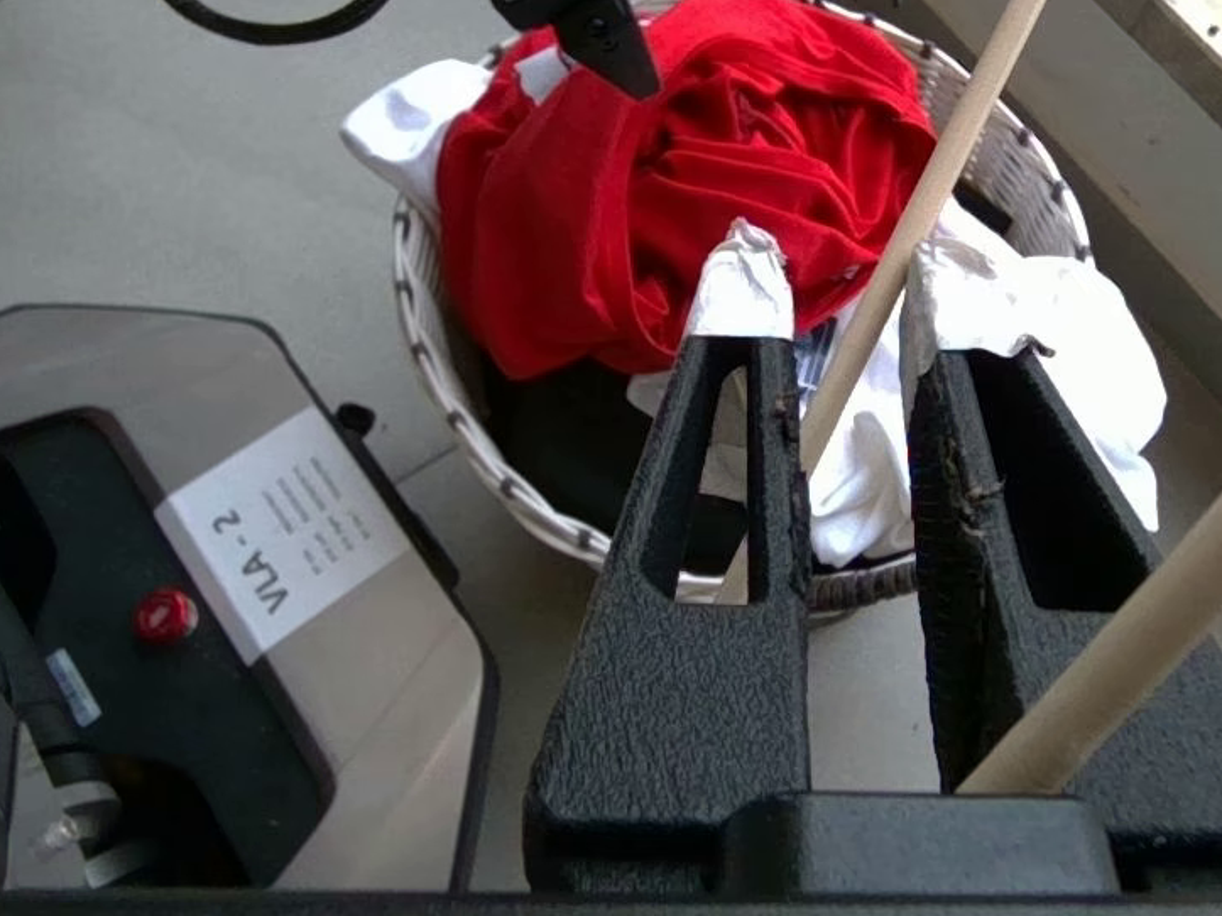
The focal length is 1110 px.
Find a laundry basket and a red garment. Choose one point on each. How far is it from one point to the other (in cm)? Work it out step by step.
Laundry basket: at (1014, 186), depth: about 62.8 cm
Red garment: at (594, 183), depth: about 48.5 cm
Difference in the image plane: about 21.8 cm
Depth difference = 62.8 - 48.5 = 14.3 cm
Total distance = sqrt(difference in the image plane^2 + depth difference^2) = sqrt(21.8^2 + 14.3^2) = 26.1 cm
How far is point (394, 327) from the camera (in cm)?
89.8
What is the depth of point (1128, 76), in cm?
82.5
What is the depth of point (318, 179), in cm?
94.6
